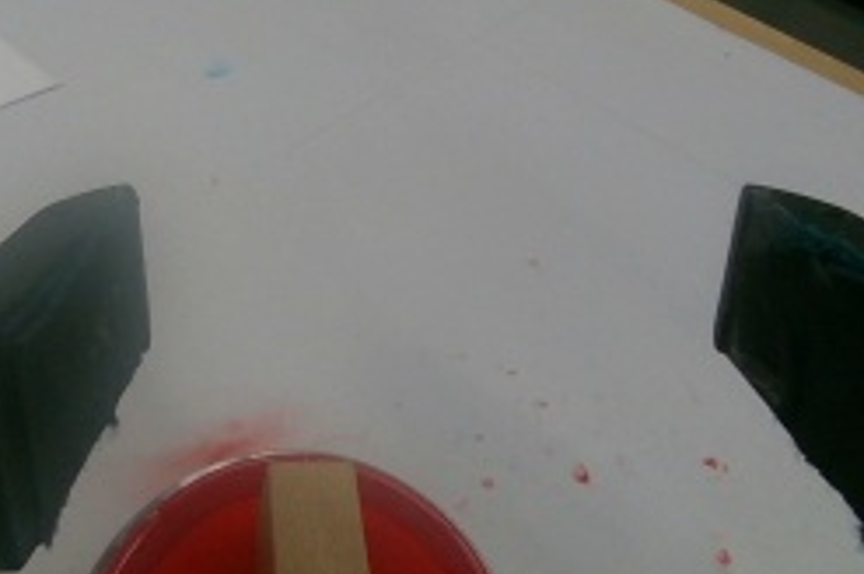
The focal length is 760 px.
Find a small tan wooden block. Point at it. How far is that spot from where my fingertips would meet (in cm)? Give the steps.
Where the fingertips would meet: pixel (433, 250), depth ≈ 11.2 cm
Small tan wooden block: pixel (316, 554), depth ≈ 12.0 cm
Ahead = object depth - fingertip depth = 12.0 - 11.2 = 0.8 cm
Right of the fingertips ≈ -1.8 cm
Down from the fingertips ≈ 4.9 cm
Distance = sqrt(ahead^2 + right^2 + down^2) = sqrt(0.8^2 + (-1.8)^2 + 4.9^2) = 5.3 cm
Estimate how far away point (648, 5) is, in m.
0.419
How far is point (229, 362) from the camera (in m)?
0.185
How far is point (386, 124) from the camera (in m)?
0.275
